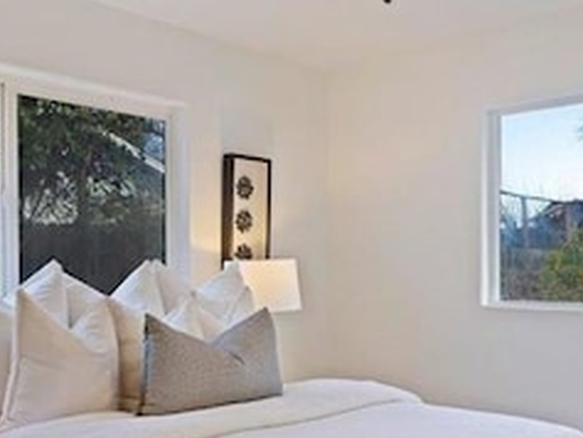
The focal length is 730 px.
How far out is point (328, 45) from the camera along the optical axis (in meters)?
4.20

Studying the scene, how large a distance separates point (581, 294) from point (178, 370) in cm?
222

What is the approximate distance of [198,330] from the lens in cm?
285

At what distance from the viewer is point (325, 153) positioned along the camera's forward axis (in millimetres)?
4703

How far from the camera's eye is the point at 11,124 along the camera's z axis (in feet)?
10.7

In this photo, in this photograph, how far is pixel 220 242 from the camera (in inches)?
157

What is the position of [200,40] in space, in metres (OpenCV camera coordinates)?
(-0.50, -0.95, 3.97)

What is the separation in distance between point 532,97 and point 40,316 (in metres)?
2.67

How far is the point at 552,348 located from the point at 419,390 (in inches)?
32.2

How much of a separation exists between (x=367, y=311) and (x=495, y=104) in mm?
1401

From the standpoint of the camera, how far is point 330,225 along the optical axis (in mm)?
4662

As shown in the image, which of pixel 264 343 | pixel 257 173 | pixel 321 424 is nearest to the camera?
pixel 321 424

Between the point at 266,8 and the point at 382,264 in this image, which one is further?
the point at 382,264

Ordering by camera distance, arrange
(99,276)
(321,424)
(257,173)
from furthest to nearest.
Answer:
(257,173)
(99,276)
(321,424)

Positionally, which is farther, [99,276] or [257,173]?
[257,173]

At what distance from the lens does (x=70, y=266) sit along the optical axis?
345 centimetres

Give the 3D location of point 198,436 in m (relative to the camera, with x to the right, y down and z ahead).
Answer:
(-0.26, 0.61, 1.97)

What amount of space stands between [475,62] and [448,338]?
1497mm

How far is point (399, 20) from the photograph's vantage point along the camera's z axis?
3813 millimetres

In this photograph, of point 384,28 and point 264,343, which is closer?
point 264,343

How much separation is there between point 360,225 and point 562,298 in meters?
1.28

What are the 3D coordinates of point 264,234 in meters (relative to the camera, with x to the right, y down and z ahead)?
(-0.16, 0.10, 4.23)

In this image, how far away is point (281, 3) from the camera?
3543mm
